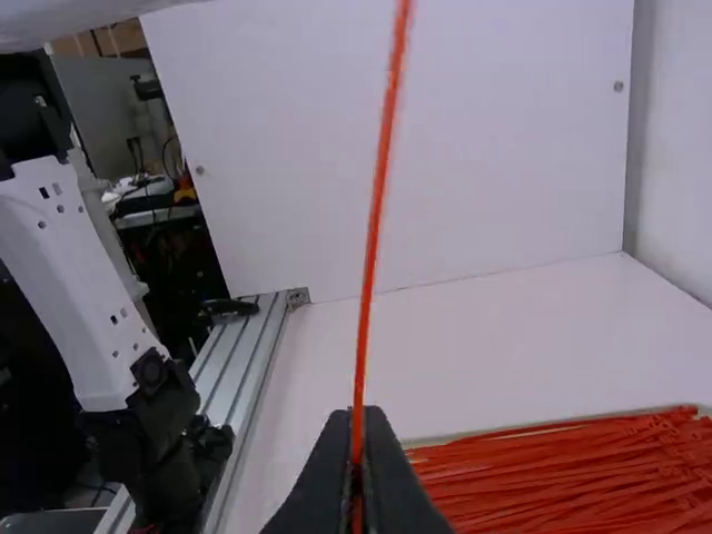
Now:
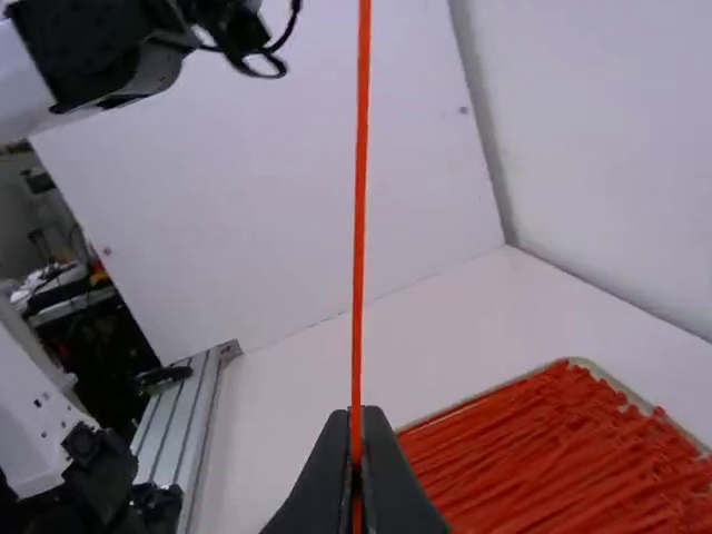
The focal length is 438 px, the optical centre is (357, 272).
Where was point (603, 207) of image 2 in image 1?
out of view
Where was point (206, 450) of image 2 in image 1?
[261, 395]
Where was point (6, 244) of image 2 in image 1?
[106, 145]
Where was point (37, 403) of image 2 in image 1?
[113, 319]
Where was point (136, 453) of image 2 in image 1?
[193, 381]
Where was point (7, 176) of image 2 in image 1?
[118, 78]
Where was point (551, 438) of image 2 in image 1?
[668, 499]
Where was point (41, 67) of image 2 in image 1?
moved
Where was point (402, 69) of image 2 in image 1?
[558, 25]
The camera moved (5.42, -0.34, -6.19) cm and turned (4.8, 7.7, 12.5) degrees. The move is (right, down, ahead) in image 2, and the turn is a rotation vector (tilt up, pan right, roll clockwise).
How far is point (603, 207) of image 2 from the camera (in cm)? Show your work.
In image 1: out of view, so can't triangulate
Estimated depth ≈ 65.2 cm
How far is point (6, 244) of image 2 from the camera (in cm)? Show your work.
In image 1: (106, 145)
Lens distortion: small
With the camera's turn undone = (106, 145) rotated by (-4.8, -7.7, -12.5) degrees = (6, 242)
Disparity in y = 242 − 244 = -2 px, too small to triangulate
Estimated depth ≈ 145.6 cm
